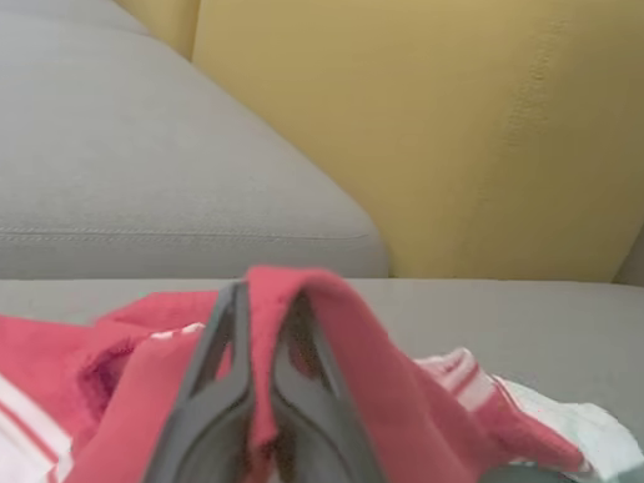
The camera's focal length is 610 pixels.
[request] Estimate the distance from the camera to pixel (30, 30). I need it in inches. Round it.
[reply] 45 inches
[request] How far is pixel (245, 214) from pixel (544, 30), in inches? Round it.
[reply] 14 inches
[request] Work out how far pixel (544, 30) is from the camera's viewpoint. I need it in inches. Round it.
[reply] 25 inches
[request] Where along the depth axis is pixel (127, 6), counting from the camera, in inches? Round it.
[reply] 84 inches
[request] I want the one farther from the camera, pixel (245, 214) or pixel (96, 53).
[reply] pixel (96, 53)
[request] Give me the range from the camera to pixel (318, 245). I need it in inches. Round it.
[reply] 27 inches
[request] is pixel (302, 256) closer than 40 inches to the camera
[reply] yes
